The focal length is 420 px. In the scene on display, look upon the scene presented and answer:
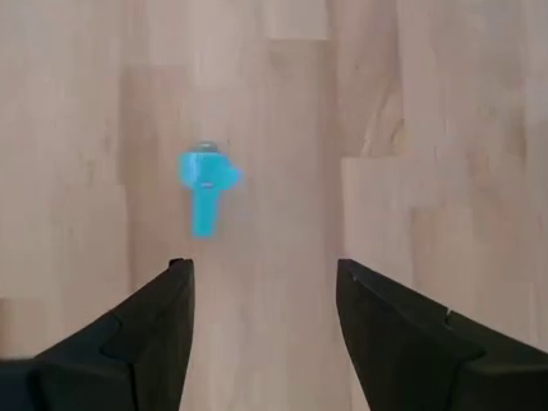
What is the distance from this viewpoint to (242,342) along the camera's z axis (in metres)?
0.257

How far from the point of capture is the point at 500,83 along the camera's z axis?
1.013 ft

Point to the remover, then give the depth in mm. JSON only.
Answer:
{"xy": [205, 193], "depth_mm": 223}

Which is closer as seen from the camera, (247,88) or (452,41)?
(247,88)

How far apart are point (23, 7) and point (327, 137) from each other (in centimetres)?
20.5

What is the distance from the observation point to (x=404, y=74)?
0.956ft

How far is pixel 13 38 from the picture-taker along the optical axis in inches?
9.18

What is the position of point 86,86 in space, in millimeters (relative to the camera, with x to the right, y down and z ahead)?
(-115, -73, 242)

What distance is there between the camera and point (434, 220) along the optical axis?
0.960 ft

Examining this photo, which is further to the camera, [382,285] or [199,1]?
[199,1]

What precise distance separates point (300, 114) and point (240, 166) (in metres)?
0.053

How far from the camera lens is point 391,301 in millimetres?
81

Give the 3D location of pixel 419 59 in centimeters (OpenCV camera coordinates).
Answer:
(9.9, -10.0, 29.5)

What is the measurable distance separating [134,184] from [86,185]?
29 millimetres

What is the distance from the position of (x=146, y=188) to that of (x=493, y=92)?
0.818 feet

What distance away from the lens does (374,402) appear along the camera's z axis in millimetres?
87

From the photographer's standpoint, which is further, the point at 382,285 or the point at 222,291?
the point at 222,291

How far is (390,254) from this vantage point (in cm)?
28.4
